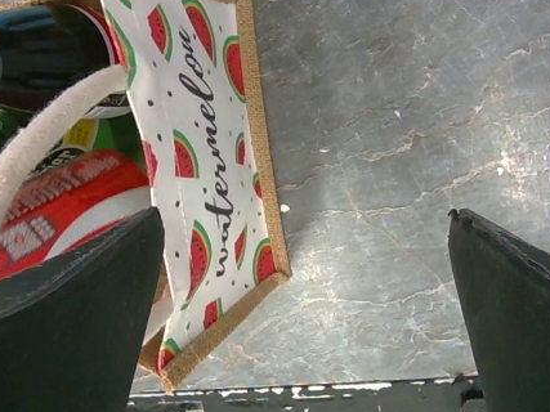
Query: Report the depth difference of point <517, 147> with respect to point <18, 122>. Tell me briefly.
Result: Taking point <18, 122> as the reference, point <517, 147> is farther away by 57 mm.
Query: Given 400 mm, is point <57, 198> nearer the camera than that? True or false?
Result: True.
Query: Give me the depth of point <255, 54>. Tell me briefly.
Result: From the lens, point <255, 54> is about 359 mm away.
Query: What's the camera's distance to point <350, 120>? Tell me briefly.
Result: The estimated depth of point <350, 120> from the camera is 352 mm.
